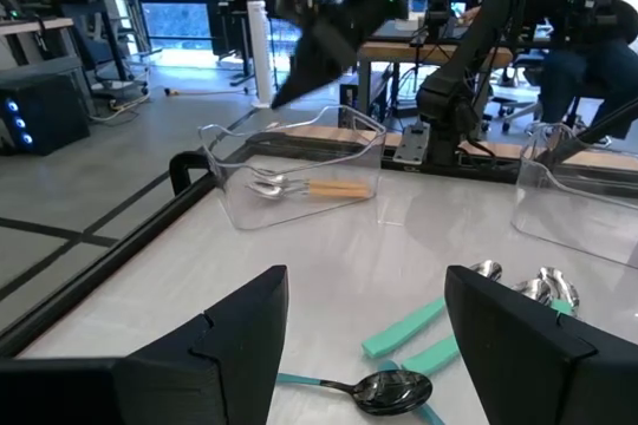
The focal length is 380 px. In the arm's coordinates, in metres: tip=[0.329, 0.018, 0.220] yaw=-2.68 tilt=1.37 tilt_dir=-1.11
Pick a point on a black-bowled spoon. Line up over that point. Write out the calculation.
Black-bowled spoon: at (390, 390)
Spot straight below the gripper: below the picture
Offset right in the picture ≈ 0.036 m
Offset up in the picture ≈ 0.103 m
Picture right, in the arm's axes = (cos(yaw), sin(yaw)) = (cos(-2.68), sin(-2.68)) = (-0.895, -0.445)
Picture up, in the arm's axes = (-sin(yaw), cos(yaw)) = (0.445, -0.895)
Move = offset right × picture right + offset up × picture up = 0.036 × (-0.895, -0.445) + 0.103 × (0.445, -0.895) = (0.014, -0.108) m
Goal = tip + move = (0.329, 0.018) + (0.014, -0.108) = (0.343, -0.090) m
Length of the move = √(0.014² + (-0.108)²) = 0.109 m
Lined up to begin with (within 0.02 m)? 0.109 ≥ 0.02, so no
